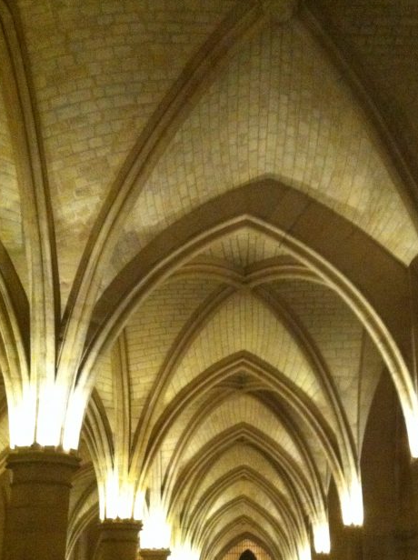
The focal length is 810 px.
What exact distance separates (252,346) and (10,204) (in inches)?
320

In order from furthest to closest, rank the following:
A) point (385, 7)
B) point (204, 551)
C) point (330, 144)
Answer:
point (204, 551)
point (330, 144)
point (385, 7)

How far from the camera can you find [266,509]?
1448 inches

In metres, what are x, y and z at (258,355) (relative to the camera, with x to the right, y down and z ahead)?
(1.15, 1.76, 18.67)

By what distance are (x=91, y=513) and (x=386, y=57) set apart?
2613 centimetres

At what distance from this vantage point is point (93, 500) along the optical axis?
30875 mm

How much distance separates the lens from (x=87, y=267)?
11663 mm

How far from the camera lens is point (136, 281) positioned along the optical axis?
12885 millimetres

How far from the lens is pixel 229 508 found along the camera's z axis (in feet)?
123

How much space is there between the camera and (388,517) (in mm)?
15648

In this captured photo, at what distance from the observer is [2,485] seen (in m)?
26.1

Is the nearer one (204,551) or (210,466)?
(210,466)

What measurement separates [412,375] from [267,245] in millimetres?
3941

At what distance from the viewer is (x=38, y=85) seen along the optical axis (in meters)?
10.4

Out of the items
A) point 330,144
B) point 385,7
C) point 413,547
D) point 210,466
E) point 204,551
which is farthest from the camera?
point 204,551

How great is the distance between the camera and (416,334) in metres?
11.2

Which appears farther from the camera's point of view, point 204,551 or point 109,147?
point 204,551

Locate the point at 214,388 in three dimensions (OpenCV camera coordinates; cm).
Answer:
(16, 292, 2158)

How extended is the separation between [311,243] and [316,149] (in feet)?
5.87

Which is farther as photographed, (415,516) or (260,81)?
(415,516)

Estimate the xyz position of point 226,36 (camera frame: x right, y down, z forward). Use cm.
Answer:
(22, -295, 1005)

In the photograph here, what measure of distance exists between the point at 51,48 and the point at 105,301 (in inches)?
160

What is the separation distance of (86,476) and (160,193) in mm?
18651
